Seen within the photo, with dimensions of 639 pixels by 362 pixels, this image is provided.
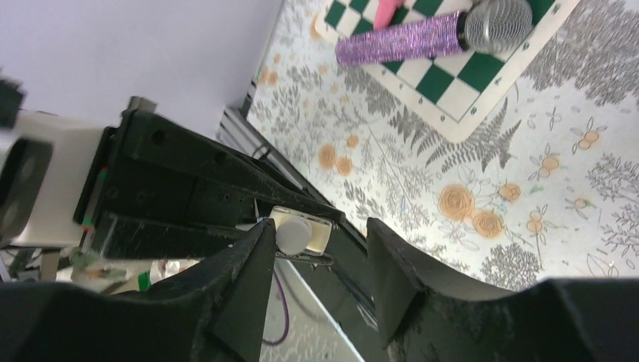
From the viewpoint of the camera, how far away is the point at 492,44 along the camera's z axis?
0.304 metres

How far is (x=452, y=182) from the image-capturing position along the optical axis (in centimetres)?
36.8

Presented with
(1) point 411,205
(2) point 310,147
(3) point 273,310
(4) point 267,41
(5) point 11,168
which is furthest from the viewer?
(4) point 267,41

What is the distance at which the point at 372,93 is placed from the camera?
0.451 m

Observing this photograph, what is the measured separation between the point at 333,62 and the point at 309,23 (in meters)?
0.103

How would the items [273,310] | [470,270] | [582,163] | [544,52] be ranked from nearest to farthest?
[582,163] < [544,52] < [470,270] < [273,310]

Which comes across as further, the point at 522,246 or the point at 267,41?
the point at 267,41

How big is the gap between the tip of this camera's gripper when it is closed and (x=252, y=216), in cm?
9.3

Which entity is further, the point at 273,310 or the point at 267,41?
the point at 267,41

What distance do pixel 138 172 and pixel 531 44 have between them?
0.355 m

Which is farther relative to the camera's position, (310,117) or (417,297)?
(310,117)

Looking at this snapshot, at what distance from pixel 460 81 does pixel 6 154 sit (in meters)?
0.378

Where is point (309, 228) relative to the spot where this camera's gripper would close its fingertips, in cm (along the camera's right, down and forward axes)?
(-0.6, 0.6, 3.0)

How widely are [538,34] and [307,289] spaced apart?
0.452 meters

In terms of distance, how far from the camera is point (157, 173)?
16.7 centimetres

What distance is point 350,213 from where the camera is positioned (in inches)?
18.68

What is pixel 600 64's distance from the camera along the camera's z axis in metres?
0.276

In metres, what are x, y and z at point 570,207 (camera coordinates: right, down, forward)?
(0.221, 0.020, 0.289)

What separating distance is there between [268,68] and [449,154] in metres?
0.415

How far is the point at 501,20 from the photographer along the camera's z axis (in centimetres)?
29.1

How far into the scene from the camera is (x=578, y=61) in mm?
287

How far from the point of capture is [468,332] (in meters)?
0.050

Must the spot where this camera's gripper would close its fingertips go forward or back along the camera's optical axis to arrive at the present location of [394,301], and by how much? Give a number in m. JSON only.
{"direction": "back", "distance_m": 0.057}

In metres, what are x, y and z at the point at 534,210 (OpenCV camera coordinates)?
(0.203, 0.024, 0.309)

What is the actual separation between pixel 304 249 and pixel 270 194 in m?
0.036

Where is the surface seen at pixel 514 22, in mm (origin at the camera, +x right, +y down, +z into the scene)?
(172, -145, 289)

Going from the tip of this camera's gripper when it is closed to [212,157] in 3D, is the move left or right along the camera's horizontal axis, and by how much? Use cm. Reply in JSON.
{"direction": "left", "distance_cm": 5.7}
